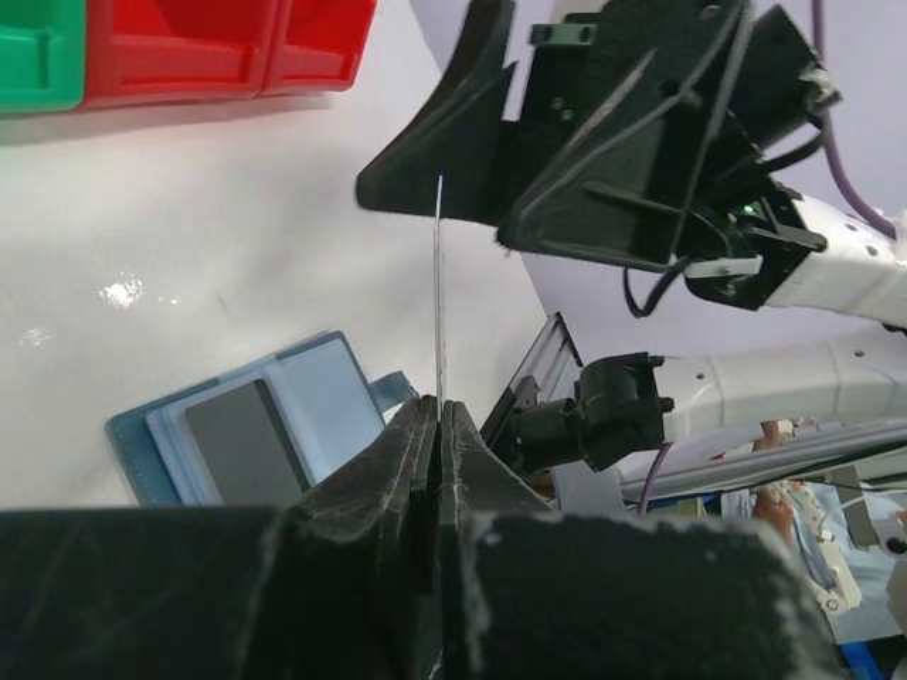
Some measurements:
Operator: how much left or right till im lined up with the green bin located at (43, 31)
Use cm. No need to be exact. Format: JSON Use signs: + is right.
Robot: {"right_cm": -15}
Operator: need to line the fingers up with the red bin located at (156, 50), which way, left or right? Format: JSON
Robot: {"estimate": "left"}
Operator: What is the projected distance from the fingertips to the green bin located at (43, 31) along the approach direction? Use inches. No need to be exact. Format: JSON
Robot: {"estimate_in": 5}
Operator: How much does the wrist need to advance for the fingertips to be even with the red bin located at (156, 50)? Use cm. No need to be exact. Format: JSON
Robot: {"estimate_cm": 18}
